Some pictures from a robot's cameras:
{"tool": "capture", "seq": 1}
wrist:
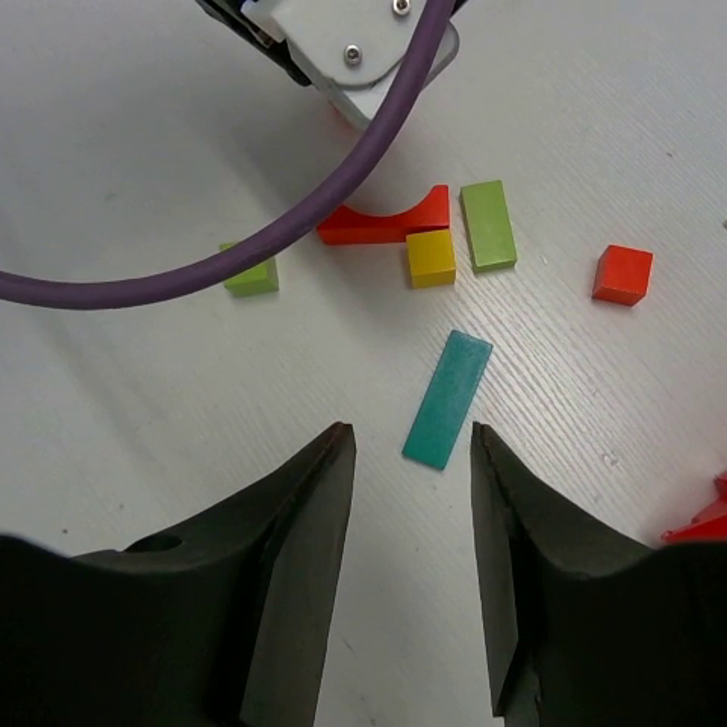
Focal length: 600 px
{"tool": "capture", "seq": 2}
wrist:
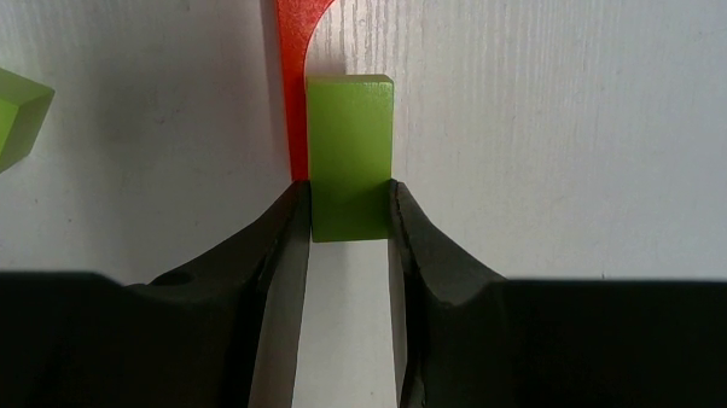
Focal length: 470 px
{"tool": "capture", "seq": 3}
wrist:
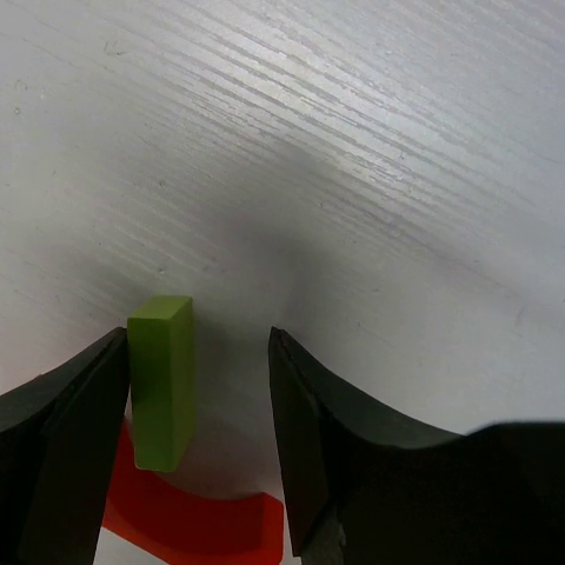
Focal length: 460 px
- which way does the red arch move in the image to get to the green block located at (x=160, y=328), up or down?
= up
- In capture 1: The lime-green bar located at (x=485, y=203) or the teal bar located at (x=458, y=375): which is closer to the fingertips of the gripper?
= teal bar
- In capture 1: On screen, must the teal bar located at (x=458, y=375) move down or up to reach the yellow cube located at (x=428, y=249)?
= up
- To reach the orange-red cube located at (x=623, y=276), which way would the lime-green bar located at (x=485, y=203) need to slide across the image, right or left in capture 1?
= right
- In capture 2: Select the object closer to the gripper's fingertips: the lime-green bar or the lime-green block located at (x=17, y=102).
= lime-green bar
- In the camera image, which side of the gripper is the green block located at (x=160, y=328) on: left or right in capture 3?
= left
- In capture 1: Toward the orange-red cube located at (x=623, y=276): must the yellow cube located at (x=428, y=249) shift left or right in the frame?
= right
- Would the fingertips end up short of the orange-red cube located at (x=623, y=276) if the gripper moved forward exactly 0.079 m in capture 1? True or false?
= true
